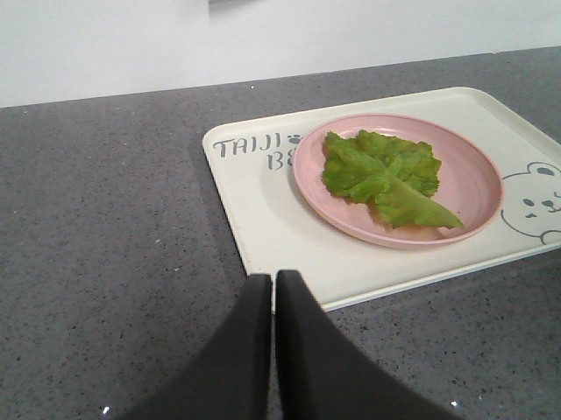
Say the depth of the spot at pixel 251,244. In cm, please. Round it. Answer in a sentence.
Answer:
From where the picture was taken, the spot at pixel 251,244 is about 38 cm away.
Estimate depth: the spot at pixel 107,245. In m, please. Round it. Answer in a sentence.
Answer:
The z-distance from the camera to the spot at pixel 107,245 is 0.38 m.
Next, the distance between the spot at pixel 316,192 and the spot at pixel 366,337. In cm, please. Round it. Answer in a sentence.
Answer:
The distance of the spot at pixel 316,192 from the spot at pixel 366,337 is about 15 cm.
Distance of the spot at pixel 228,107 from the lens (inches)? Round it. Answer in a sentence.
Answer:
Looking through the camera, the spot at pixel 228,107 is about 22 in away.
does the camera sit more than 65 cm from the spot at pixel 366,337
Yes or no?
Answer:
No.
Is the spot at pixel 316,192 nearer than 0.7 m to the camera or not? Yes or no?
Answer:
Yes.
